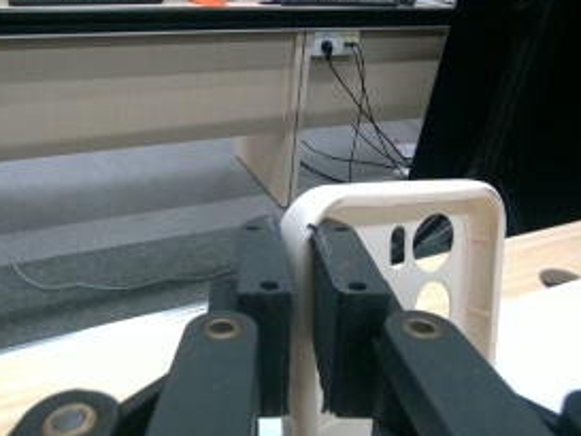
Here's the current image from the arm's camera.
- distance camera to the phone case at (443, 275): 0.6 feet
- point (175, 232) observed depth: 5.5 feet
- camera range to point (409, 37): 5.4 feet
